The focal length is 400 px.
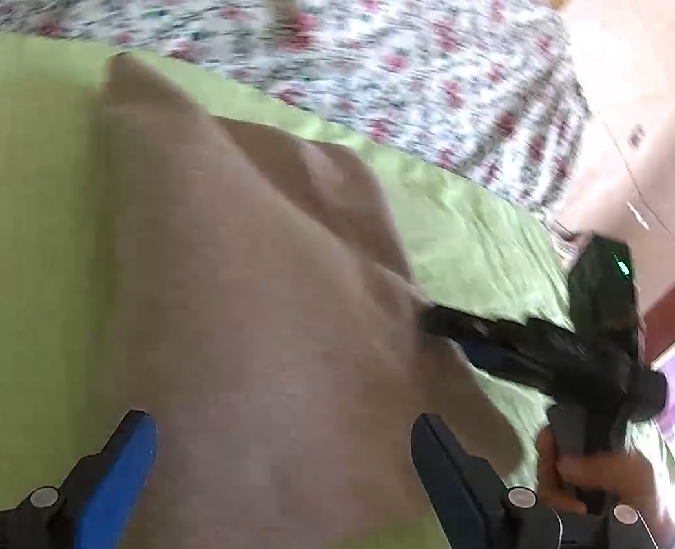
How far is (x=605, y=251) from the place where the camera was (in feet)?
0.737

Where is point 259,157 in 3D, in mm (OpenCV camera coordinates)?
(-53, -83, 271)

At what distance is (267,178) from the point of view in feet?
0.869

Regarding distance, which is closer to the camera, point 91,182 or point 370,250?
point 91,182

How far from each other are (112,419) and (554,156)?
0.889 metres

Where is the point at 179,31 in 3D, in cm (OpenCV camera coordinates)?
(-15.3, -25.9, 33.8)

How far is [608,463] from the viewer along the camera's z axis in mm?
182

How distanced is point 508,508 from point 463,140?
639 mm

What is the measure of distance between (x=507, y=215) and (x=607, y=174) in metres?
0.942

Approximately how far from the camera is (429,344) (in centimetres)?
24.3

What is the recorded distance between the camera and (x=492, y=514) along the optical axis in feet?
0.222

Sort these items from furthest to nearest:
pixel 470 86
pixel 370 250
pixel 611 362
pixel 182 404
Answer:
pixel 470 86
pixel 370 250
pixel 611 362
pixel 182 404

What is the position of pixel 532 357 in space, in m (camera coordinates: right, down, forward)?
(0.106, 0.042, 0.194)

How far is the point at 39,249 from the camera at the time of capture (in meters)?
0.167

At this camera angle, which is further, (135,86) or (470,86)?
(470,86)

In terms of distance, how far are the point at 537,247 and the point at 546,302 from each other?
0.155m

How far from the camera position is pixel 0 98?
200 mm

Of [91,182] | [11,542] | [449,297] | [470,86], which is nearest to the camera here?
[11,542]

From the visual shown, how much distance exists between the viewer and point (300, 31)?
376 mm

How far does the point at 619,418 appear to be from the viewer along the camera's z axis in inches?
7.19

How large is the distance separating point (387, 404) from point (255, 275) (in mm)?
98

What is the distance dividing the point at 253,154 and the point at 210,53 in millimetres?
199

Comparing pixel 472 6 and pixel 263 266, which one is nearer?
pixel 263 266
